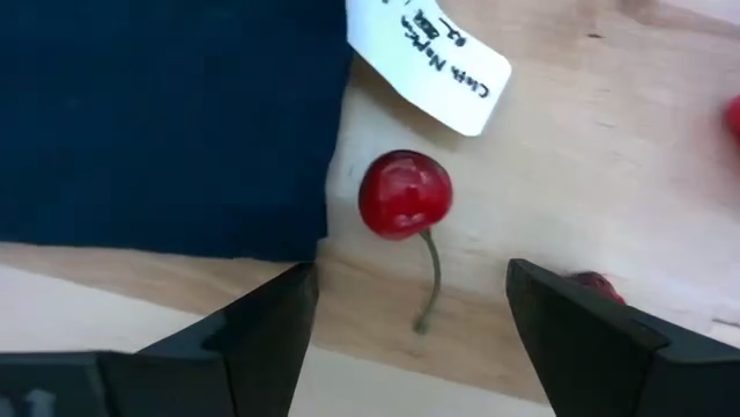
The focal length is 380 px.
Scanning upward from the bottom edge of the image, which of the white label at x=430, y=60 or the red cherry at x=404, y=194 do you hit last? the white label
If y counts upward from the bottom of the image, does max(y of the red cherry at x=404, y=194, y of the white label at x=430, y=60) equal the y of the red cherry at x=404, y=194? no
